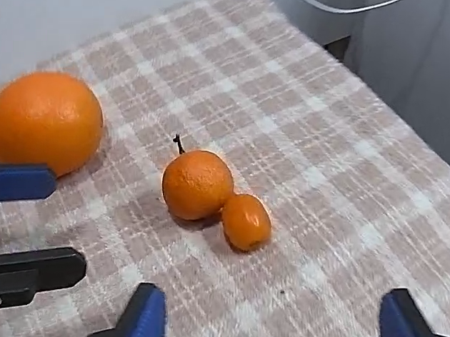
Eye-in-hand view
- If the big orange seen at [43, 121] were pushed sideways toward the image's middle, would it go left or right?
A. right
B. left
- A. right
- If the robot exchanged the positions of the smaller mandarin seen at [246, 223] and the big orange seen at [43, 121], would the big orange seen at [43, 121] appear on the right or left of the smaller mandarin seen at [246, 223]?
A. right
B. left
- A. right
